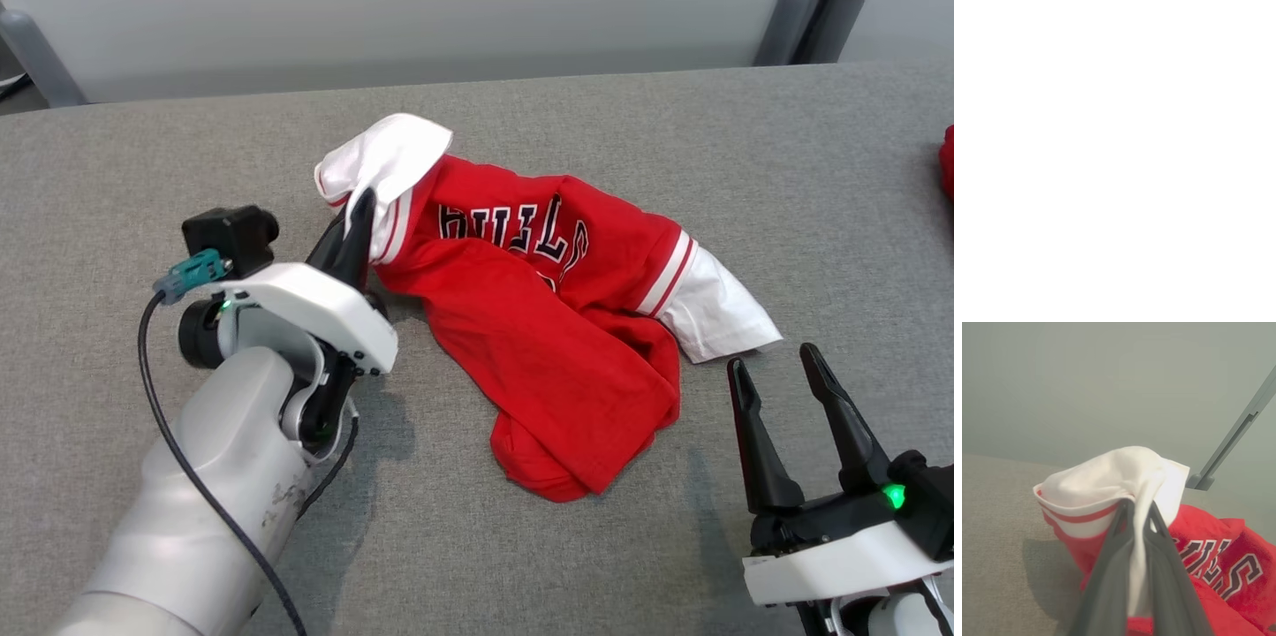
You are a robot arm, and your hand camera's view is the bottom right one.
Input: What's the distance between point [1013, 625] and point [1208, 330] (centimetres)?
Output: About 61.1 cm
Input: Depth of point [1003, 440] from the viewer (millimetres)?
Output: About 572 mm
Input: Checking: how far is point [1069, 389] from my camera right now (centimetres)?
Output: About 51.9 cm
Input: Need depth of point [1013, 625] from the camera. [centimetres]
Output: About 15.2 cm
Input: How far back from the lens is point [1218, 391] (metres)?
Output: About 0.576 m
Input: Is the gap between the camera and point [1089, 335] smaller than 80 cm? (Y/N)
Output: Y
